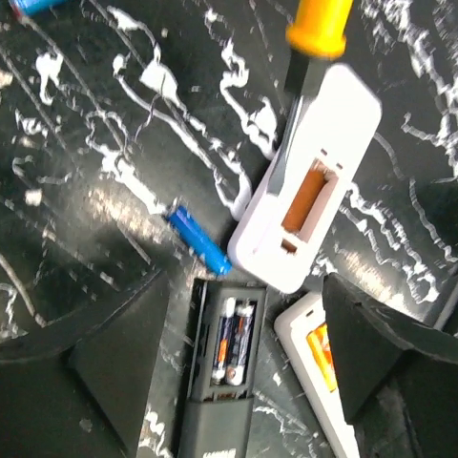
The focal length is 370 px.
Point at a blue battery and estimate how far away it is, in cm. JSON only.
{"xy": [180, 218], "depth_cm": 18.2}
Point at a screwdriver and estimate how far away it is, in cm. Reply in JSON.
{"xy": [316, 38], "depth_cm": 11.1}
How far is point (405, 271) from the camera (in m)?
0.276
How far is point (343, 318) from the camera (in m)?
0.120
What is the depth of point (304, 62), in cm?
11.7
